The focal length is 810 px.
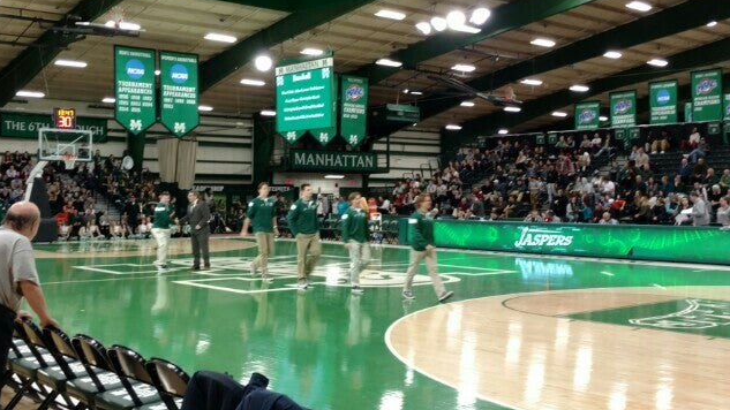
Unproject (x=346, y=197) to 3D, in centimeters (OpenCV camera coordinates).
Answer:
(-90, -37, 3965)

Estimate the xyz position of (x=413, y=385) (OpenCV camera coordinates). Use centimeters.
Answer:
(42, 156, 715)

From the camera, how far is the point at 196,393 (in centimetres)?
361

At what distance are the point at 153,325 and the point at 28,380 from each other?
4.33m

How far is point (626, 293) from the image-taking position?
14296mm

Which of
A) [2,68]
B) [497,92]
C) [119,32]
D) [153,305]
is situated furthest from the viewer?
[497,92]

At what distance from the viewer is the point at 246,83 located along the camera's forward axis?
3233cm

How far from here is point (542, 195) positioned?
28927 mm

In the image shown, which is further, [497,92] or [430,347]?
[497,92]

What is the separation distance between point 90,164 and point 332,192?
464 inches

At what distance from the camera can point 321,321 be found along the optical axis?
10.7 m

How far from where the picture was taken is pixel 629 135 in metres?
30.5

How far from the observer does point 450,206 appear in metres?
31.4

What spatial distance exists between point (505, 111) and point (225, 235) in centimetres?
1572

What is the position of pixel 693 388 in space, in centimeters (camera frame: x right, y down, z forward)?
(282, 157, 707)

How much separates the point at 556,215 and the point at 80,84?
736 inches

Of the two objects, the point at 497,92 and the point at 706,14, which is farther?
the point at 497,92

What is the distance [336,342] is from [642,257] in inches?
568

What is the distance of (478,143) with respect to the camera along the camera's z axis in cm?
3902

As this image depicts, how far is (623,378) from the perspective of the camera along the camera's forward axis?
7.45m

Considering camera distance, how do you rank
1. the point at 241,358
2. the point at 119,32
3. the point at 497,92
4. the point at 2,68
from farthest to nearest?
the point at 497,92 → the point at 2,68 → the point at 119,32 → the point at 241,358

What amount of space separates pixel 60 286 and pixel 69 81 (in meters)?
18.5
